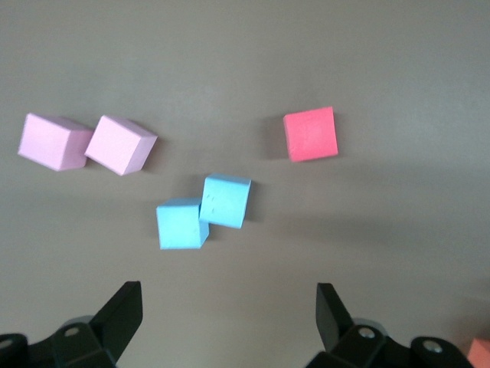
(1) When packing items in order from the camera's right side to its left side, would the gripper be packed before the pink block at (310, 129)?
A. no
B. yes
Solution: A
(2) If you extend the line from the light blue block at (225, 195) through the pink block at (310, 129) beyond the pink block at (310, 129), does it keep heading left or right horizontally?
A. left
B. right
Solution: B
